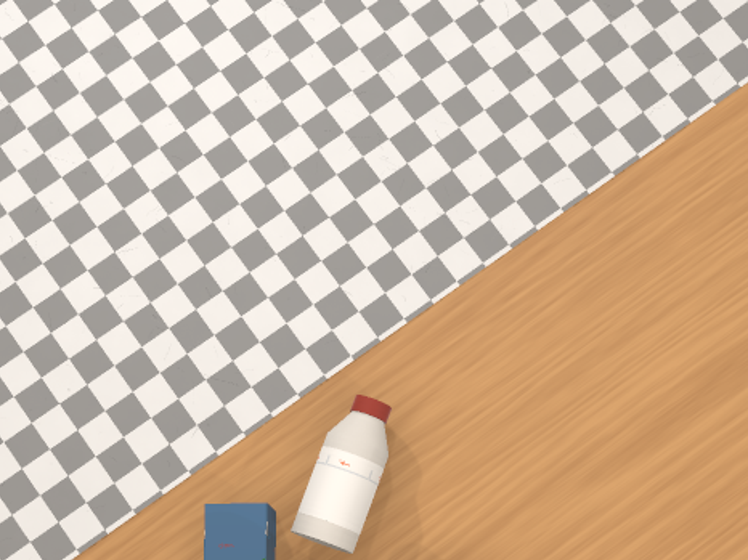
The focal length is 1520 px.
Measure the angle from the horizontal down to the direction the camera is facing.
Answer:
74°
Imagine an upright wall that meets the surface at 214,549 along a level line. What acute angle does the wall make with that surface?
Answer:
89°
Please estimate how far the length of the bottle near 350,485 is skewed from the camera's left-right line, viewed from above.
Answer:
70°
